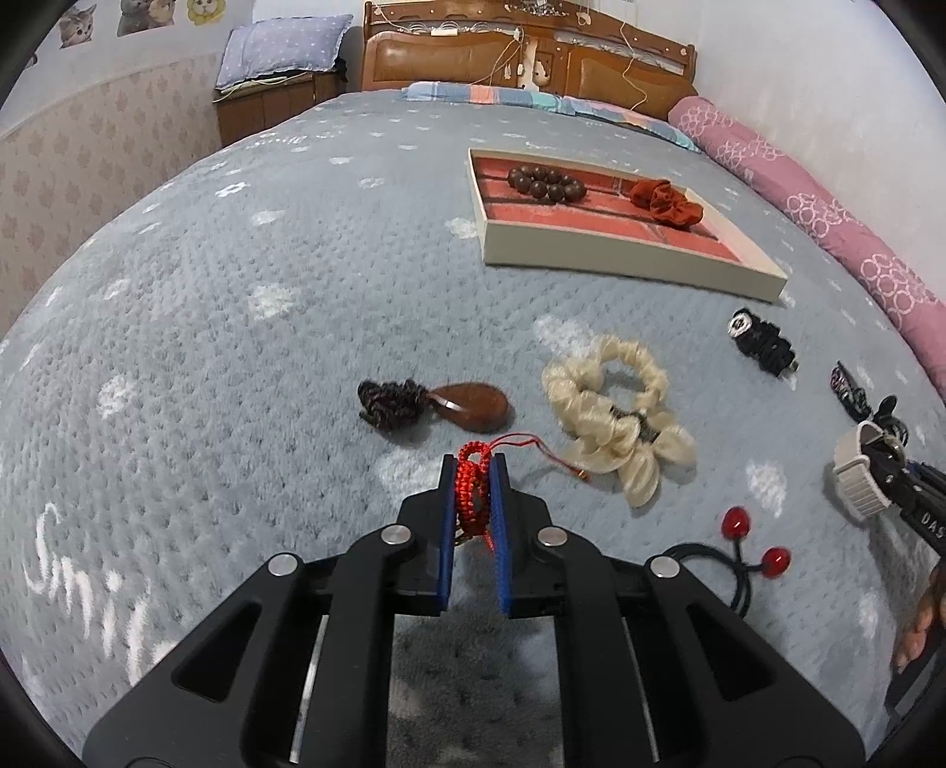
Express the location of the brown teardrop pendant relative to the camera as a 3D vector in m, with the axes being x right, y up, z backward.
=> 0.001, -0.013, -0.164
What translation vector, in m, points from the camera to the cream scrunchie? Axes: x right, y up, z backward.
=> 0.058, -0.025, -0.140
